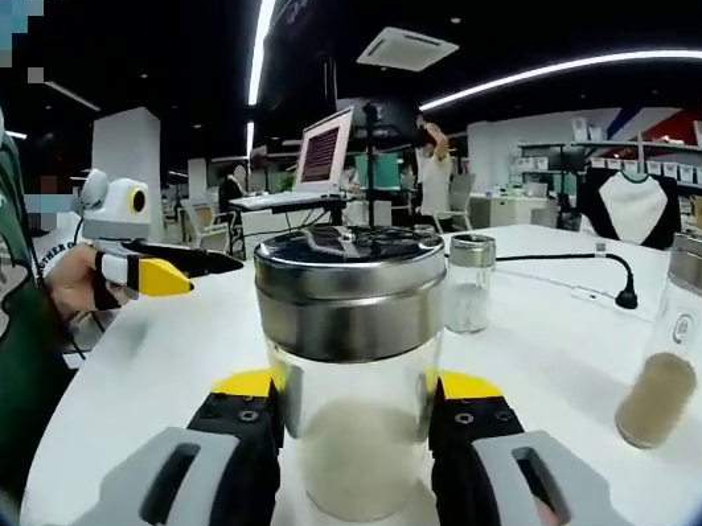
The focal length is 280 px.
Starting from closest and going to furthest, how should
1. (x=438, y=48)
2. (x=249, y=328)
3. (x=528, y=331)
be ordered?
(x=528, y=331) < (x=249, y=328) < (x=438, y=48)

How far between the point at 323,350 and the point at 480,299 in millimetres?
212

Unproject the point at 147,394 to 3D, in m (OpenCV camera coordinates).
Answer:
(-0.157, 0.104, 0.156)

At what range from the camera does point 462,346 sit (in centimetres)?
22.5

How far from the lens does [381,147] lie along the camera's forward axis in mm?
1832

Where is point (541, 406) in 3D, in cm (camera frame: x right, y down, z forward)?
(12.5, 9.8, 13.6)

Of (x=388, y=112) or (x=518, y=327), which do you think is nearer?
(x=518, y=327)

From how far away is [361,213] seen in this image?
2033 mm

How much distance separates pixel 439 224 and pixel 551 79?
369.9cm

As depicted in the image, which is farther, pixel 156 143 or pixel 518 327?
pixel 156 143

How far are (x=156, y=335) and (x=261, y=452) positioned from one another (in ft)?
0.88

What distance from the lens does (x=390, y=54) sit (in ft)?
7.97

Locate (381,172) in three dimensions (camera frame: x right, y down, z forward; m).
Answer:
(0.204, -0.609, 1.805)

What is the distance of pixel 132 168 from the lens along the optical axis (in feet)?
9.55

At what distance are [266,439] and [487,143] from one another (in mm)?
6367

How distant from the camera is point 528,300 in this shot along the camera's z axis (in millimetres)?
298

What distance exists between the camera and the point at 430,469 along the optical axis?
0.12 meters

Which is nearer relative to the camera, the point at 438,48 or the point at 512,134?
the point at 438,48

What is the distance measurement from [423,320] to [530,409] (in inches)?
5.94

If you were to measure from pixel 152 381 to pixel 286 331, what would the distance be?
20.3 cm

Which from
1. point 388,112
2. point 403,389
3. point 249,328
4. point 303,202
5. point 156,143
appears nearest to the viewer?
point 403,389

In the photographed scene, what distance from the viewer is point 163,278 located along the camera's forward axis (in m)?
0.15

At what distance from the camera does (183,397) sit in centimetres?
16.4
